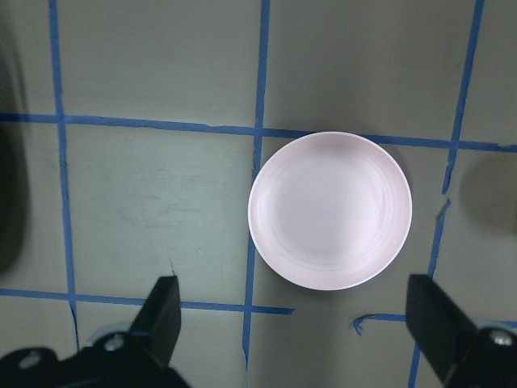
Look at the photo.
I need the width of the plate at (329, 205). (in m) 0.192m.
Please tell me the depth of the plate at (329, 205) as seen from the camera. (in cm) 46.4cm.
